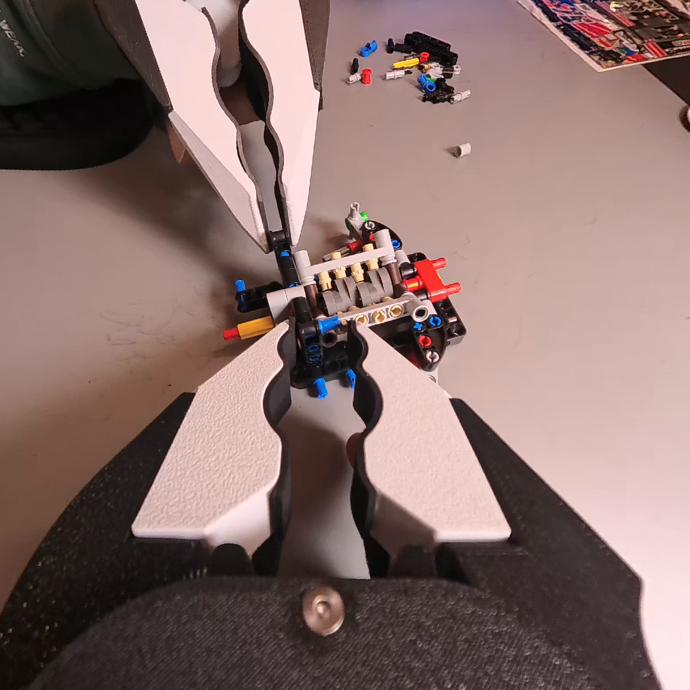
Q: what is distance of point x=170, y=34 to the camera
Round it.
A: That's 0.14 metres.
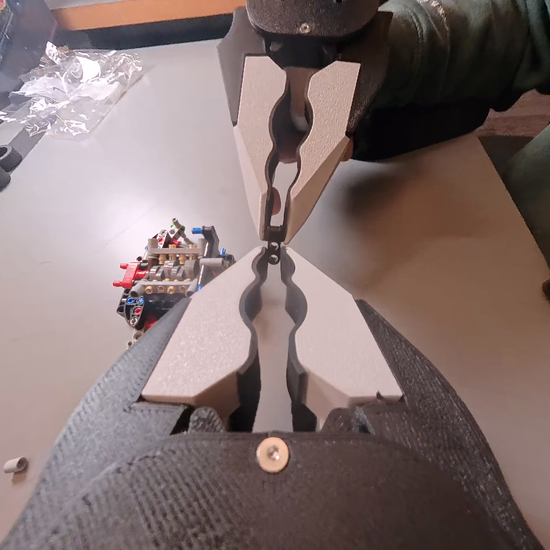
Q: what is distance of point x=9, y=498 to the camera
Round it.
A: That's 0.16 metres.
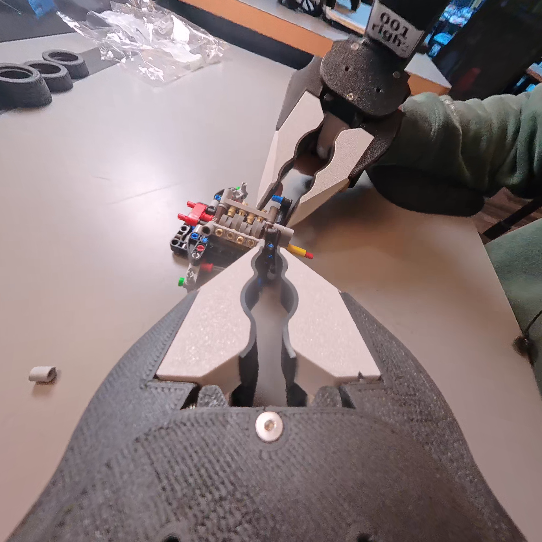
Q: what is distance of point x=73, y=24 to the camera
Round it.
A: That's 0.33 metres.
